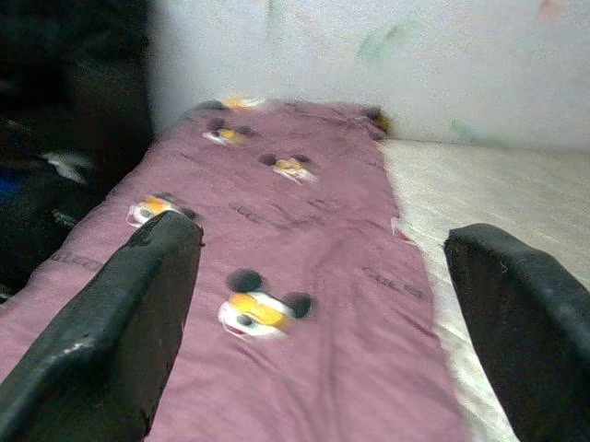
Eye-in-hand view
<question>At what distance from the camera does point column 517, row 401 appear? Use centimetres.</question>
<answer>Looks like 7cm.</answer>
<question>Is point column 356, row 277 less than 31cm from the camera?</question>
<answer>No.</answer>
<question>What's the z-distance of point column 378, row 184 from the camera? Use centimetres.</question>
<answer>Roughly 88cm.</answer>
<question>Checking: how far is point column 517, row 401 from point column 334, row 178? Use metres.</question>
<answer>Best guess: 0.83m.</answer>
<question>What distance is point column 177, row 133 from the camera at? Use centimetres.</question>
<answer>That's 105cm.</answer>
